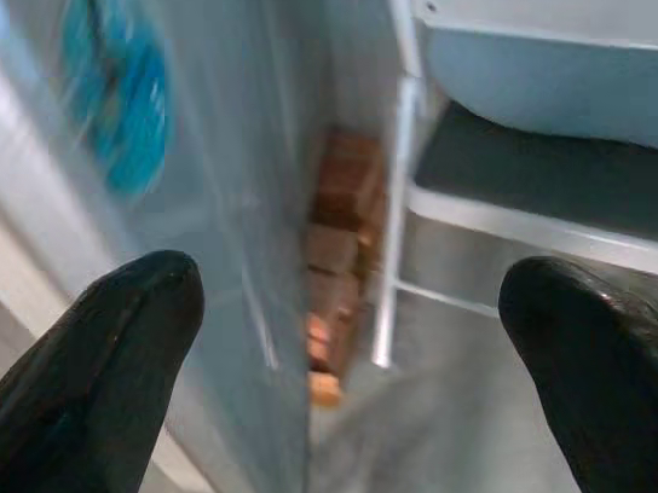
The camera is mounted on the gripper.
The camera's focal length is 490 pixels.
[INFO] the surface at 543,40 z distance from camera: 21.3in
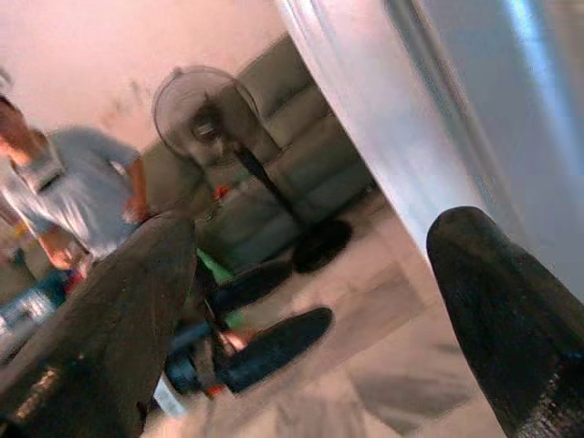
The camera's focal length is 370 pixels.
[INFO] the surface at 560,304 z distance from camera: 2.4in
